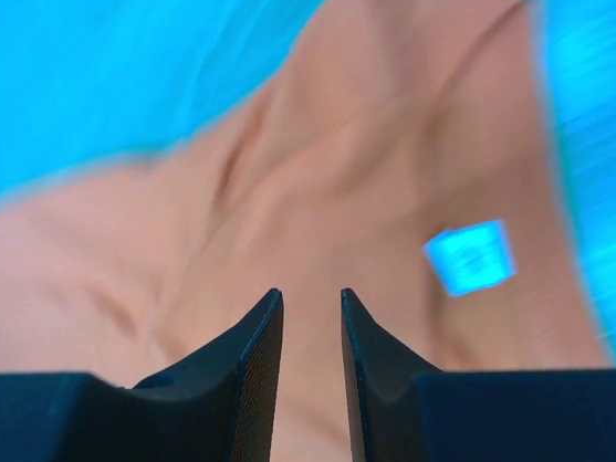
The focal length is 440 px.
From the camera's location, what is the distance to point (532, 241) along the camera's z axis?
0.18m

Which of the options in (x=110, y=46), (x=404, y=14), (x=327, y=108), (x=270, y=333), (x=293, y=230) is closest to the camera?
(x=270, y=333)

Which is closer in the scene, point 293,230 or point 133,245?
point 293,230

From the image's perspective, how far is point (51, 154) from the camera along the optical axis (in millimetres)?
285

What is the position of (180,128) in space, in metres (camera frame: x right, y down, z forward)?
(-0.068, -0.055, 0.238)

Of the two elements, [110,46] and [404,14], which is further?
[110,46]

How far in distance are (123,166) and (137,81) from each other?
0.166 feet

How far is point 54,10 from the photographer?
0.837 feet

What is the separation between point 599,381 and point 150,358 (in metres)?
0.30

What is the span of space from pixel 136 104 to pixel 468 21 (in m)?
0.18

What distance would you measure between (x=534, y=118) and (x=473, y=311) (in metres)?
0.09

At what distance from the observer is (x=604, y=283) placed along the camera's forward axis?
0.561ft

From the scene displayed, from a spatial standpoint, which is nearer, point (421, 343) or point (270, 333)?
point (270, 333)

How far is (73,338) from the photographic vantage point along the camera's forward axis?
318mm

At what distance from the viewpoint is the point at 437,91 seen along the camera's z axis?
7.12 inches

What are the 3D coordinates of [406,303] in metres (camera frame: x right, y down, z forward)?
(0.048, 0.035, 0.208)

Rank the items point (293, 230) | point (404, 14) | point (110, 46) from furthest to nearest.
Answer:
point (110, 46)
point (293, 230)
point (404, 14)

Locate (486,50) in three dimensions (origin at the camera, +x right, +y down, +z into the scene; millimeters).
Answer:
(71, -72, 170)

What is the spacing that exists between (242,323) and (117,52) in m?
0.20

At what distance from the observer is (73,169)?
0.28m

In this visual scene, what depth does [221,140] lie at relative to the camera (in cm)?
23.0

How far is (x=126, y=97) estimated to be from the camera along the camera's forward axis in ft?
0.82

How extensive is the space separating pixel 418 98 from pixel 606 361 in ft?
0.45
